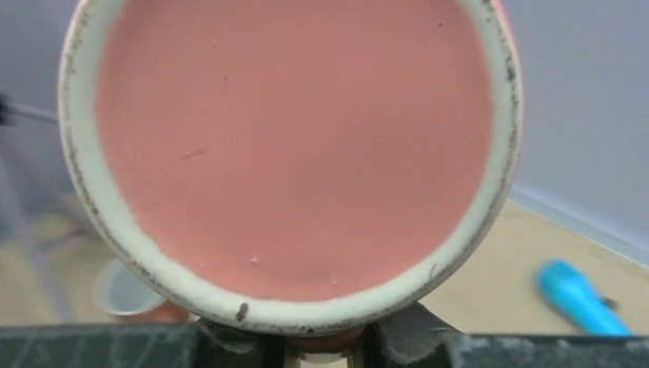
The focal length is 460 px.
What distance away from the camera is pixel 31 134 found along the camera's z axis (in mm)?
715

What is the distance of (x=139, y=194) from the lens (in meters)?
0.074

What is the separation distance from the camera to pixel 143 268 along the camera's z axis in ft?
0.234

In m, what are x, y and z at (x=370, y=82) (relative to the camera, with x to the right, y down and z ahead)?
(0.007, -0.016, 0.072)

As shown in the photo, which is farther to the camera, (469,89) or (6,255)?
(6,255)

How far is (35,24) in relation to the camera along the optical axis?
65.3 cm

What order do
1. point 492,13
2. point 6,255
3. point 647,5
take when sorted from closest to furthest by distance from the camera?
1. point 492,13
2. point 647,5
3. point 6,255

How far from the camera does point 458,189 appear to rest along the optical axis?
0.234ft

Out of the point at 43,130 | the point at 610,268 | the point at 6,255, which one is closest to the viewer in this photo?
the point at 610,268

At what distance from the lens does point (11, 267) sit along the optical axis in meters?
0.655

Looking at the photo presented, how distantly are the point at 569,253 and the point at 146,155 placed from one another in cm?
60.1

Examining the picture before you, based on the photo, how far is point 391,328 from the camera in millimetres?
77

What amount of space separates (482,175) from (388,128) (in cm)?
1.6

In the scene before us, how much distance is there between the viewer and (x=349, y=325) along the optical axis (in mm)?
71

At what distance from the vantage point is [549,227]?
59.7 centimetres

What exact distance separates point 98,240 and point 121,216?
0.674 m

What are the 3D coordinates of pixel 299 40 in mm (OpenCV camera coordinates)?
(-4, -22, 72)

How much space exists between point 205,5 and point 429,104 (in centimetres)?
3.8

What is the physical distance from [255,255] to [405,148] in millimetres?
30

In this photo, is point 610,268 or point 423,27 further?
point 610,268

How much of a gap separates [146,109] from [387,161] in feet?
0.129

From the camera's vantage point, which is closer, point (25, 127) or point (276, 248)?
point (276, 248)

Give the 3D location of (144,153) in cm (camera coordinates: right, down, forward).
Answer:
(-2.9, -0.5, 7.4)
